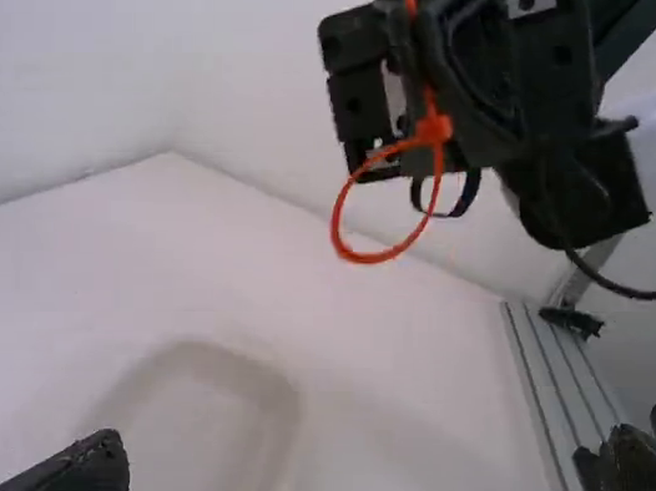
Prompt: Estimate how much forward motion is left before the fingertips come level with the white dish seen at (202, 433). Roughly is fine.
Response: 218mm

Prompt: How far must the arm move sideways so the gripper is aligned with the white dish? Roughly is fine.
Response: left 127mm

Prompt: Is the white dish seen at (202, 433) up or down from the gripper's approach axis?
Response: down

